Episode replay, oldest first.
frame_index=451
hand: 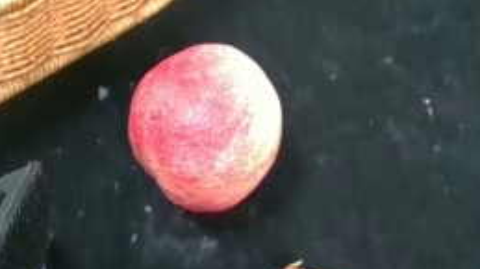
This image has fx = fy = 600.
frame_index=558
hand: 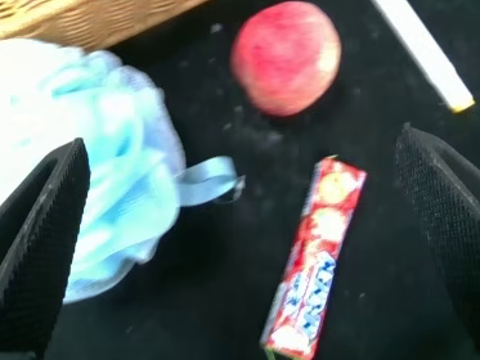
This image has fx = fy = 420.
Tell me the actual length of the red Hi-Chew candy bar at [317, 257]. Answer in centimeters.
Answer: Maybe 12.7 cm.
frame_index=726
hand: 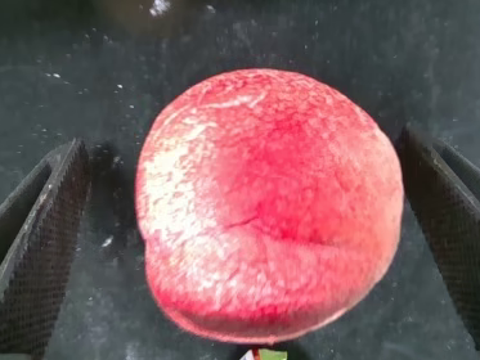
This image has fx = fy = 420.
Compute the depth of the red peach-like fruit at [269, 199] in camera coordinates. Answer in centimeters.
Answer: Estimated at 7.7 cm.
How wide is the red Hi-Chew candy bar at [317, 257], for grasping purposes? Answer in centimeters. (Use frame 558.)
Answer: Just about 2.9 cm.
